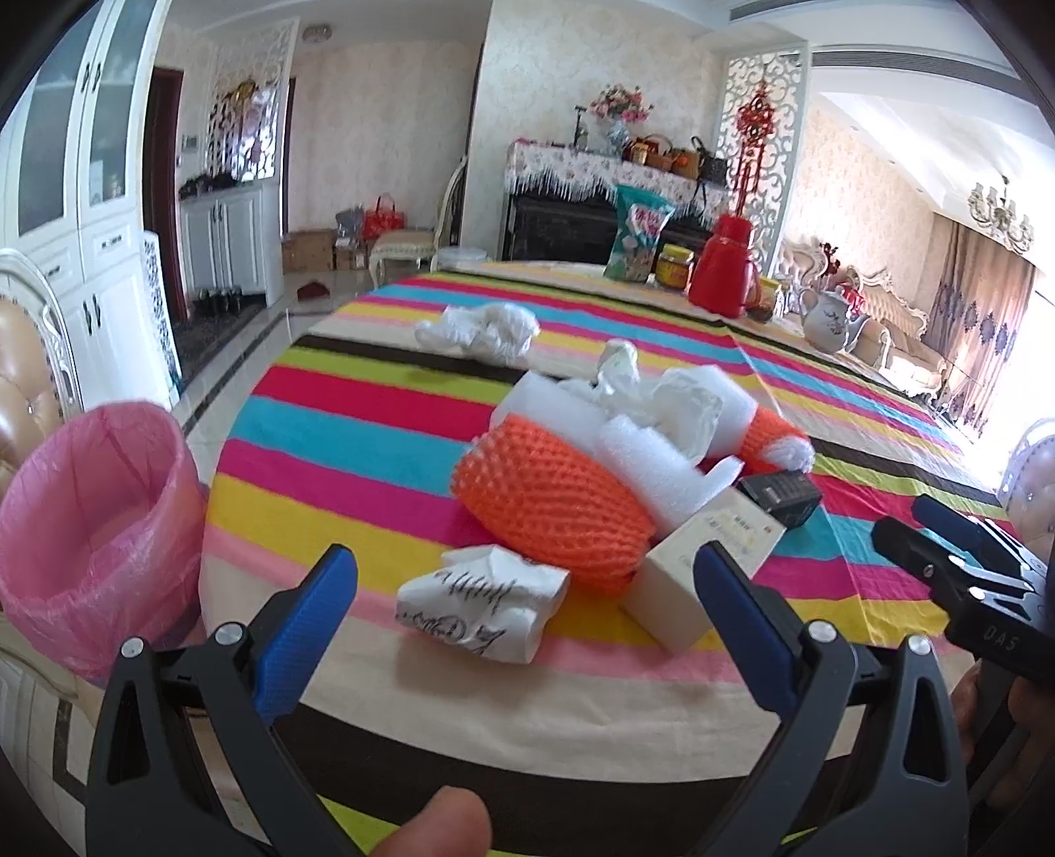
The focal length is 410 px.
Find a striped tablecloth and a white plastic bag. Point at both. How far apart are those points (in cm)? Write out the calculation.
Striped tablecloth: pixel (370, 422), depth ≈ 33.7 cm
White plastic bag: pixel (482, 330), depth ≈ 42.8 cm
Gap across the image ≈ 13.5 cm
Depth gap = 42.8 − 33.7 = 9.1 cm
Straight-line distance = √(gap across the image² + depth gap²) = √(13.5² + 9.1²) = 16.3 cm
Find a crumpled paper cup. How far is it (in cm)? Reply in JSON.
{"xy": [482, 604], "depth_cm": 16.9}
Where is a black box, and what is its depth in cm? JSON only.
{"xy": [782, 495], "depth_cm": 26.7}
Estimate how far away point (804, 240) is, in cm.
279.5
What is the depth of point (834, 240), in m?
2.786
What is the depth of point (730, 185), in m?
2.226
